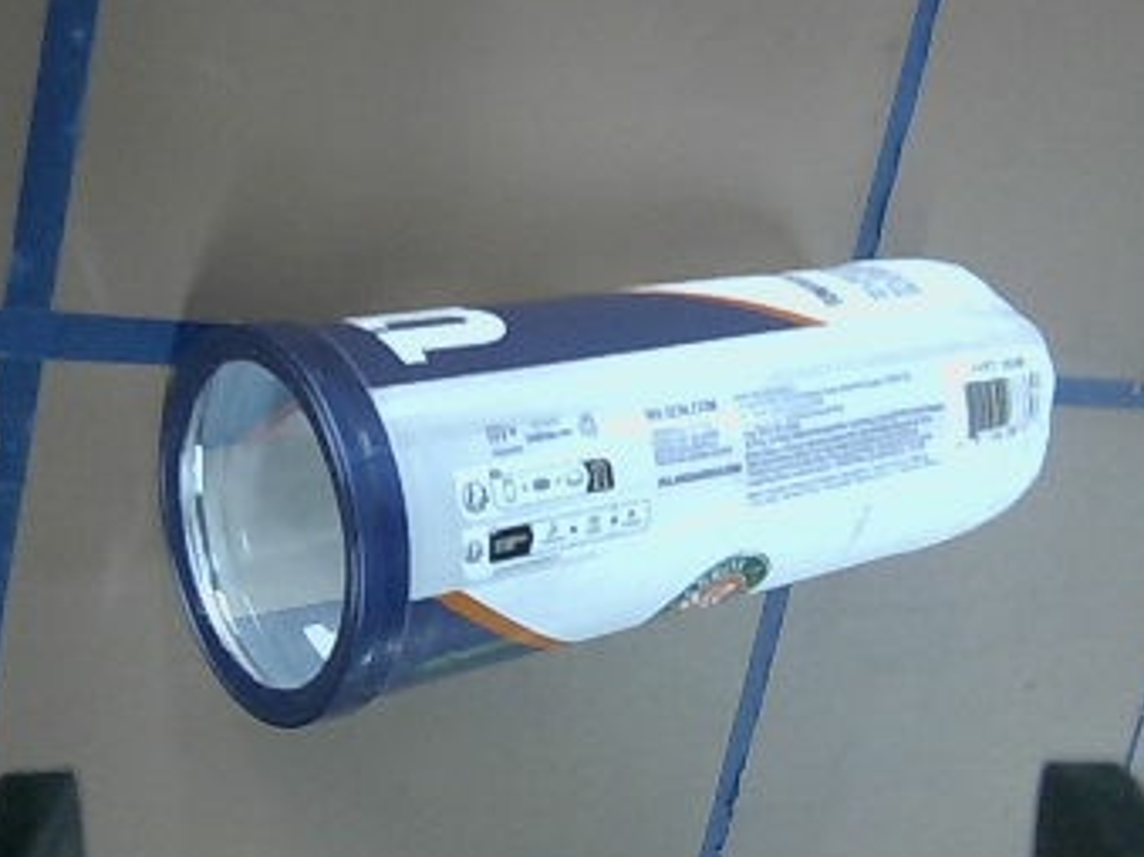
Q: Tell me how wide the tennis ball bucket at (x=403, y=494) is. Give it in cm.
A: 6.8 cm
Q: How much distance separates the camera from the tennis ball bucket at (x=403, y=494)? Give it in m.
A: 0.274 m
